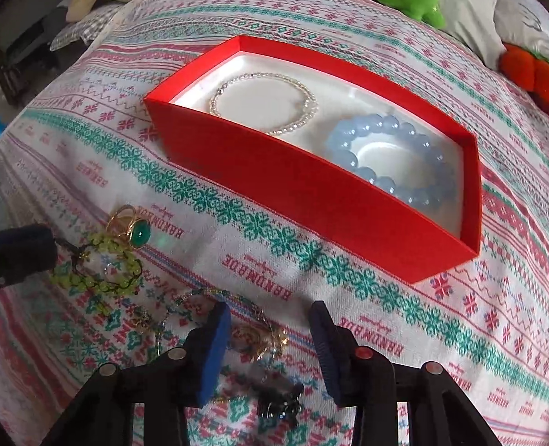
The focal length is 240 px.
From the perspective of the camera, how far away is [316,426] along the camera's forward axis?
8.6cm

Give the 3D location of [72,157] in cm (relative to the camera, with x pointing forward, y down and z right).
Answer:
(13.8, -5.7, -15.9)

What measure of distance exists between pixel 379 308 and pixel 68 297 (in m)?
0.183

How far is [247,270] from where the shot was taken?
121mm

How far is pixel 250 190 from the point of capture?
0.423 feet

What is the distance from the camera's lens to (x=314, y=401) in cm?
9.4

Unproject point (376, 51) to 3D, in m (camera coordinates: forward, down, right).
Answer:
(0.212, -0.204, 0.118)

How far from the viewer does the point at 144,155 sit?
0.145 meters

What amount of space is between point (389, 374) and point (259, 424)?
75 mm

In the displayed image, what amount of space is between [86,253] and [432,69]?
388mm

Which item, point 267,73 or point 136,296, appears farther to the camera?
point 267,73

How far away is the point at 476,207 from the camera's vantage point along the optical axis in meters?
0.086

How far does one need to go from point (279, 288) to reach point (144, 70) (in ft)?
0.778

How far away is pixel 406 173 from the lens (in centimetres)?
11.1

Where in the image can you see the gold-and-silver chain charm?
[263, 342]

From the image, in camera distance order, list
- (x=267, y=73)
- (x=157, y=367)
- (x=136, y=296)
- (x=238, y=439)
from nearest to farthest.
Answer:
(x=157, y=367), (x=238, y=439), (x=136, y=296), (x=267, y=73)

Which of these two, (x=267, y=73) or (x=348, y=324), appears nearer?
(x=348, y=324)

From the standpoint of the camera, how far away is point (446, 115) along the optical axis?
0.361ft
